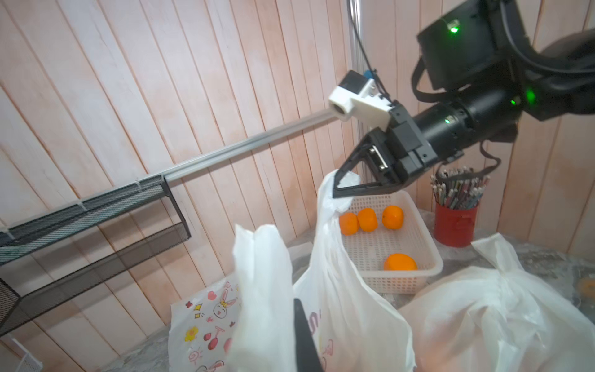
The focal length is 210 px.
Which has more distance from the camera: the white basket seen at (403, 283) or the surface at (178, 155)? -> The surface at (178, 155) is deeper.
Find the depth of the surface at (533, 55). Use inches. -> About 6.9 in from the camera.
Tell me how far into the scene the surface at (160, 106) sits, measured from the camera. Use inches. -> Looks like 19.6 in.
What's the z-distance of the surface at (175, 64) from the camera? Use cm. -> Looks like 49.9 cm.
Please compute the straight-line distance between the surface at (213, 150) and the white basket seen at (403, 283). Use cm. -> Roughly 56.2 cm.
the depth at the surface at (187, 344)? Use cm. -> I'd estimate 49.0 cm.
